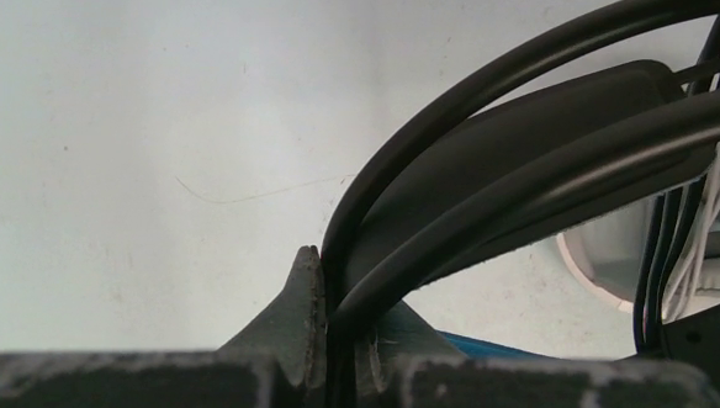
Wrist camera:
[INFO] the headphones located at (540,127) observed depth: 4 in
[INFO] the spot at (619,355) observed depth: 18 in
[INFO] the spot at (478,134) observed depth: 4 in
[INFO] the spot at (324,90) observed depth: 18 in
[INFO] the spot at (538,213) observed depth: 3 in
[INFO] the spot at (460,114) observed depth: 4 in
